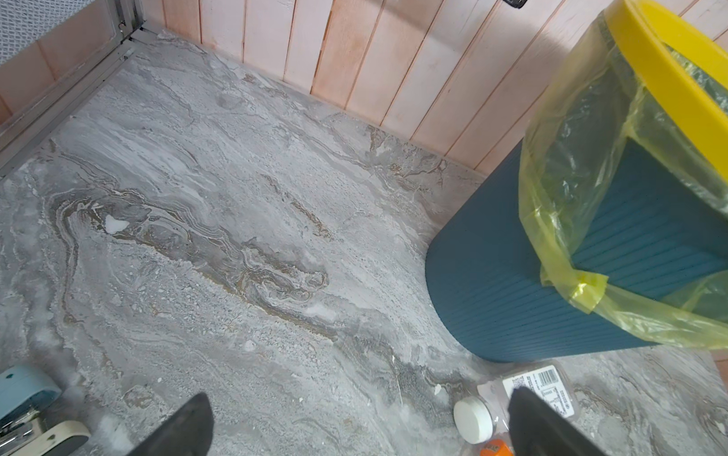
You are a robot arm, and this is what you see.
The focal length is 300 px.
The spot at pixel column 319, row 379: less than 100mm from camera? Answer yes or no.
No

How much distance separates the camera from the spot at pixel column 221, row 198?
The z-distance from the camera to the spot at pixel column 221, row 198 is 360mm.

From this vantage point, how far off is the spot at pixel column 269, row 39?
The spot at pixel column 269, row 39 sits 481mm from the camera.

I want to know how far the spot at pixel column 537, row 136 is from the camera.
The camera's distance to the spot at pixel column 537, row 136 comes out to 251mm.

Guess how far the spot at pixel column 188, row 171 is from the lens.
The spot at pixel column 188, row 171 appears at a camera distance of 361mm.

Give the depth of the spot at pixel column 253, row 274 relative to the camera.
The spot at pixel column 253, row 274 lies at roughly 332mm from the camera.

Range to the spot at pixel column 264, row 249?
The spot at pixel column 264, row 249 sits 350mm from the camera.

